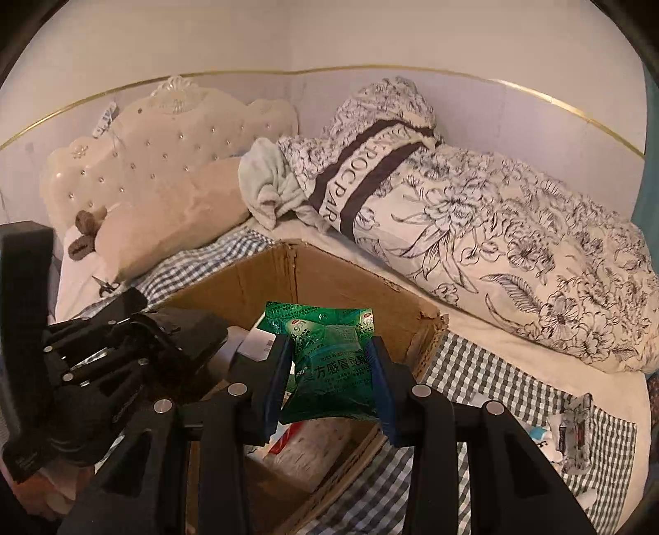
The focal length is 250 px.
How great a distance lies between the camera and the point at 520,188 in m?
0.441

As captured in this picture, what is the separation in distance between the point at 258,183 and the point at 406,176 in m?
0.400

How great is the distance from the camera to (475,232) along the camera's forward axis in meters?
0.404

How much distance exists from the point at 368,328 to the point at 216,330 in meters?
0.103

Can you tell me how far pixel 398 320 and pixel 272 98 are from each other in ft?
5.531

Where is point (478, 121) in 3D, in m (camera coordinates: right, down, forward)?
(0.647, -0.676, 0.811)

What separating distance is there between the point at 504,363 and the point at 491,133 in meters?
0.976

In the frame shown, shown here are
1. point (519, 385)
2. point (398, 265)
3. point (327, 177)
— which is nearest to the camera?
point (519, 385)

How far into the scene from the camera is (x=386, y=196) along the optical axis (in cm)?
46.4

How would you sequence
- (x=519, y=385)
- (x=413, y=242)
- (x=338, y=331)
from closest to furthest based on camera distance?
(x=338, y=331) → (x=519, y=385) → (x=413, y=242)

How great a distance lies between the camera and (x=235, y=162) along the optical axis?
0.720 m

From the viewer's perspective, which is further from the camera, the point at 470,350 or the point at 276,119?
the point at 276,119

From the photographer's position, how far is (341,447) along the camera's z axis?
0.712ft

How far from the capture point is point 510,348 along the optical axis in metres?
0.363

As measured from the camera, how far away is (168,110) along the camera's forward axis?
88.3 centimetres

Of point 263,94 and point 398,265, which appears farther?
point 263,94

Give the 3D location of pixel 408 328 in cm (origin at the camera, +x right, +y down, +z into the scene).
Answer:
(8.6, 5.7, 26.5)

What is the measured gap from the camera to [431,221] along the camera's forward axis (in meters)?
0.425

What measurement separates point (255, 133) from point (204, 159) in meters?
0.361

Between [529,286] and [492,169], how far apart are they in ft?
1.044

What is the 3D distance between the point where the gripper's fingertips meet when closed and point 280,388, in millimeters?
50

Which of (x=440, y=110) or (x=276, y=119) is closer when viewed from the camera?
(x=440, y=110)

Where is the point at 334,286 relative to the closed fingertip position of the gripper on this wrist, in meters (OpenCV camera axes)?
(0.005, -0.025, 0.187)

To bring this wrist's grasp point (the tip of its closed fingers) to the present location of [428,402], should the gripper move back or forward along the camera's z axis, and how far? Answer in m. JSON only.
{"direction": "back", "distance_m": 0.063}

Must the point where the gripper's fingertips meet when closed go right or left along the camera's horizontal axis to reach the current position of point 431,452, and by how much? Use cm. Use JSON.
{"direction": "right", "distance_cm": 2.4}

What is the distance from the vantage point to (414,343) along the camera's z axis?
0.264 m

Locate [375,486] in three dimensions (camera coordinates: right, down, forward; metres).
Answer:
(0.051, 0.234, 0.210)
